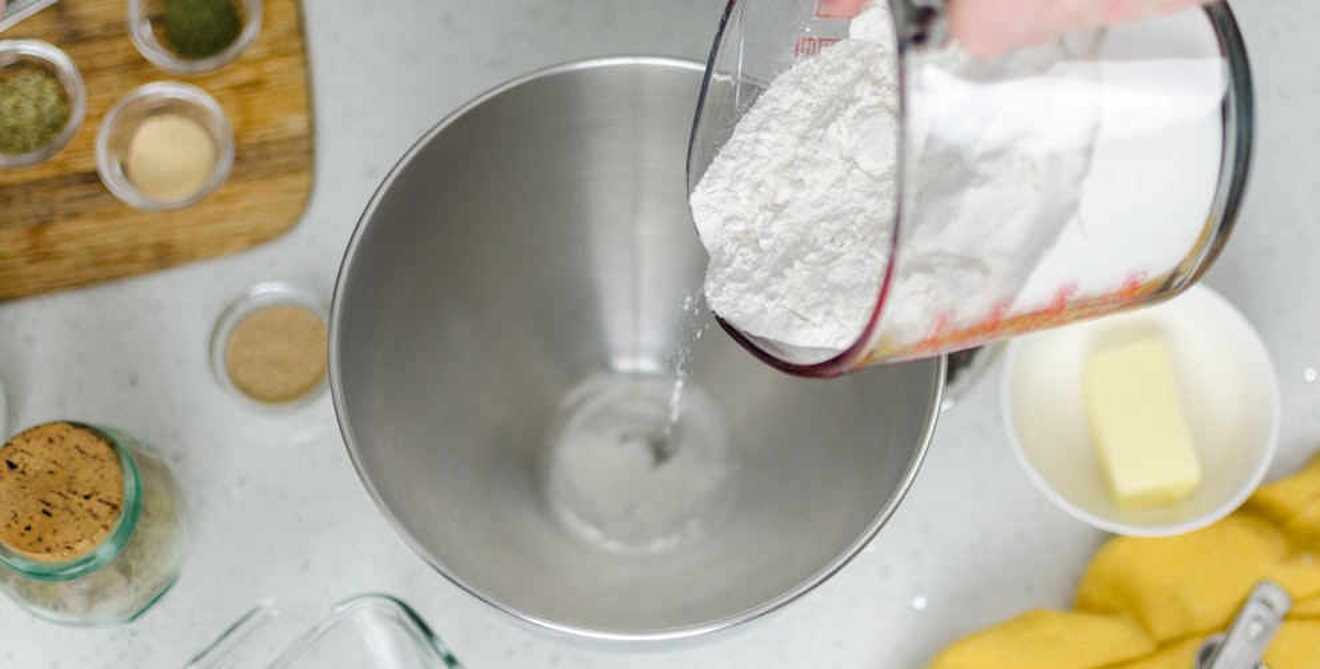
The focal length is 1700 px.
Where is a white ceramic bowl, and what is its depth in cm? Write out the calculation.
Pixel: (1204, 393)
Opposite edges: (1007, 425), (1276, 399)
Apparent span = sqrt((1276 - 1007)^2 + (425 - 399)^2) = 270 px
Real span ≈ 12.1 cm
Distance = focal length * real span / apparent span = 1700 * 12.1 / 270 = 76.2 cm
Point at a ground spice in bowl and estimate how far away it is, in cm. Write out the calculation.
Pixel: (272, 347)
Opposite edges: (264, 283), (280, 407)
Apparent span = sqrt((280 - 264)^2 + (407 - 283)^2) = 125 px
Real span ≈ 5.8 cm
Distance = focal length * real span / apparent span = 1700 * 5.8 / 125 = 78.9 cm
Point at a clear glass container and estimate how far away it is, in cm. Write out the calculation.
Pixel: (136, 119)
Opposite edges: (96, 167), (227, 119)
Apparent span = sqrt((227 - 96)^2 + (167 - 119)^2) = 140 px
Real span ≈ 6.6 cm
Distance = focal length * real span / apparent span = 1700 * 6.6 / 140 = 80.1 cm
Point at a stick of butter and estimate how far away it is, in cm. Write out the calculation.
Pixel: (1140, 425)
Opposite edges: (1122, 347), (1159, 504)
Apparent span = sqrt((1159 - 1122)^2 + (504 - 347)^2) = 161 px
Real span ≈ 7.0 cm
Distance = focal length * real span / apparent span = 1700 * 7.0 / 161 = 73.9 cm
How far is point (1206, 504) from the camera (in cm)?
73.4
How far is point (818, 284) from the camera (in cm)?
60.3
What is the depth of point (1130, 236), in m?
0.568
